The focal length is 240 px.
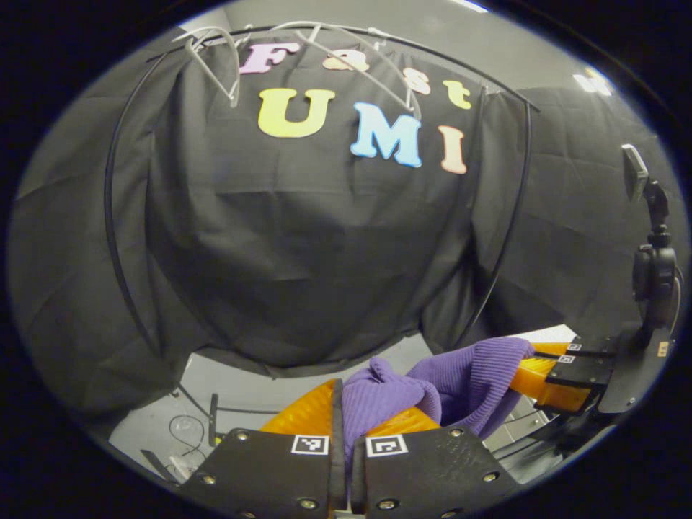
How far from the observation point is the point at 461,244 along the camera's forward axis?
0.889m

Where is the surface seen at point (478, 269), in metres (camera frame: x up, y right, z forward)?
(-0.052, 0.599, 0.922)

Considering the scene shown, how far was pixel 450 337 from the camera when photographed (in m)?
1.019

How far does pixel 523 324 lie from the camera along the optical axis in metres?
0.873

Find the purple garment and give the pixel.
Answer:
(452, 379)

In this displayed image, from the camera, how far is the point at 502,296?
1.019 m

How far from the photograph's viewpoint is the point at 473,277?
3.098 ft

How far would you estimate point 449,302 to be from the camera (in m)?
0.956

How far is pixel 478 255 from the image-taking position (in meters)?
0.897

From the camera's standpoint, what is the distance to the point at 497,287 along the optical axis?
103.6cm

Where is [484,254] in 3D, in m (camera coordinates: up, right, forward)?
(0.025, 0.616, 0.893)
